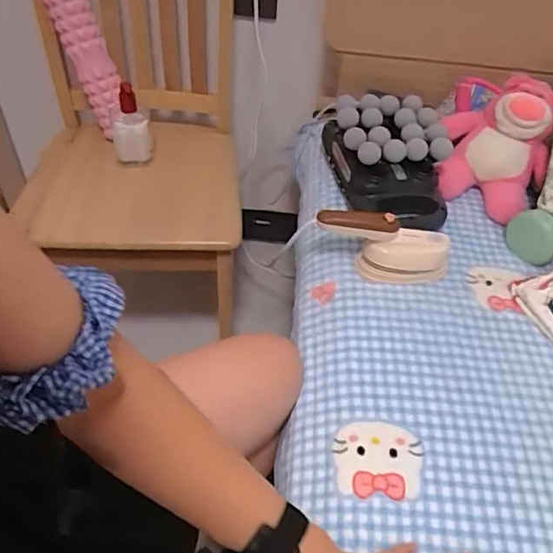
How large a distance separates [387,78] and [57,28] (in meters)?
0.598

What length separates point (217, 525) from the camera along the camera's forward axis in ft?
1.324

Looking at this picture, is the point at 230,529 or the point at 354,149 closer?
the point at 230,529

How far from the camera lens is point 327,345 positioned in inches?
28.87

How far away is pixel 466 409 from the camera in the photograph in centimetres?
66.9

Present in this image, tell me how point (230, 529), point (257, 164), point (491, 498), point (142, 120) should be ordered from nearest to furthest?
point (230, 529) → point (491, 498) → point (142, 120) → point (257, 164)

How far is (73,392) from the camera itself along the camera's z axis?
330 mm

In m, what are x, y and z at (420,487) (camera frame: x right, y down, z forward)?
(0.159, 0.233, 0.598)

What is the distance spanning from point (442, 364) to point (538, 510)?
0.198m

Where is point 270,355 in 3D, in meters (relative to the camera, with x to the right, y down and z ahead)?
(-0.008, 0.101, 0.701)

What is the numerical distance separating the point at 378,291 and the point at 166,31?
67.9 centimetres

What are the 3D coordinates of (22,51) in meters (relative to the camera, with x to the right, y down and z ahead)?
(-0.485, -0.430, 1.062)

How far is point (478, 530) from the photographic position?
56.9 centimetres

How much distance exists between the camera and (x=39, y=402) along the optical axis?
336 mm

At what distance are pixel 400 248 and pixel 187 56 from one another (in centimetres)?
61.5

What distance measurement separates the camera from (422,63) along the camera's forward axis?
0.993 metres

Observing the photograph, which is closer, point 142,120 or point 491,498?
point 491,498

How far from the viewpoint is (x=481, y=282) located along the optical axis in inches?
31.82

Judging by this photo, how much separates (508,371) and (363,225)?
0.272 meters

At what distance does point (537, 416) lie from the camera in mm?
668

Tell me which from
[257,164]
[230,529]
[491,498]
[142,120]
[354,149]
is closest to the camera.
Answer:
[230,529]

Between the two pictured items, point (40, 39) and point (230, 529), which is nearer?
point (230, 529)

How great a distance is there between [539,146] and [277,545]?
77.0 cm
